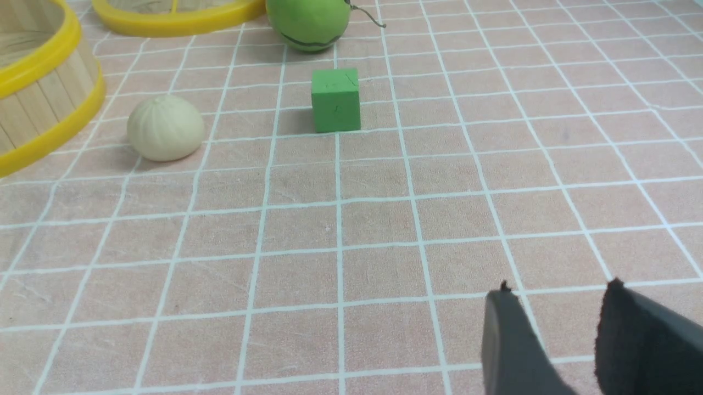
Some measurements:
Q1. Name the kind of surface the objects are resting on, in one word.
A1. Tile

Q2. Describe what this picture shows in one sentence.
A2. A green cube, a pale bun-shaped object, a round green object with a stem and yellow-rimmed round containers sit on a tiled surface, with dark gripper fingers at the lower right.

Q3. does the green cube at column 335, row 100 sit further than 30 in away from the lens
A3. no

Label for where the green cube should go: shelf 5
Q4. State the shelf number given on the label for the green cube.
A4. Shelf 5

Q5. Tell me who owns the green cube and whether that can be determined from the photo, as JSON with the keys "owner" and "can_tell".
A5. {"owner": null, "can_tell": false}

